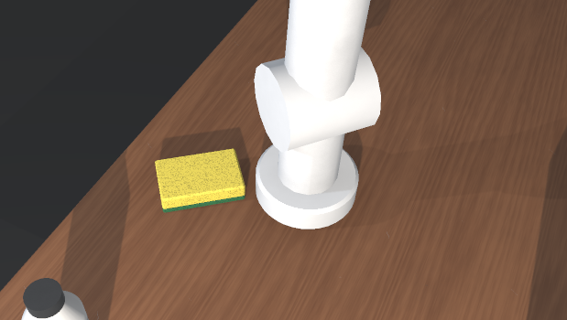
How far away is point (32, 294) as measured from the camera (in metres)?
0.52

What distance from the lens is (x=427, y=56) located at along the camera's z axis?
94.1 centimetres

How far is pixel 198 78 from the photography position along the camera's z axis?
0.89 meters

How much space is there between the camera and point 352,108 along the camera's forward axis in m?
0.62

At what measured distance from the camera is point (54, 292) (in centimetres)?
52.2

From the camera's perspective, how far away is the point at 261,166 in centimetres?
74.0

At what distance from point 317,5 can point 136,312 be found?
0.35 meters

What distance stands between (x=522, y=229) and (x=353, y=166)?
0.21 meters

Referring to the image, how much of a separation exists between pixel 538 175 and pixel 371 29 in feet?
1.09

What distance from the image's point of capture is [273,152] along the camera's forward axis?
2.480 ft

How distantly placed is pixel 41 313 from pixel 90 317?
13.6 cm

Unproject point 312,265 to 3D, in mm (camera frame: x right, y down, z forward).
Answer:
(32, 114, 697)

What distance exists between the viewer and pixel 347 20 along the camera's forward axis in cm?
53.8

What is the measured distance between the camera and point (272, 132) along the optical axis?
65.7 cm

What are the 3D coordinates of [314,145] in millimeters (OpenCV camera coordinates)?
(32, -14, 656)

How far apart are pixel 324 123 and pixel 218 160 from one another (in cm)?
18.5

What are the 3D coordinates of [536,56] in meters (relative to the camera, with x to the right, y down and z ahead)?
(0.372, -0.153, 0.953)
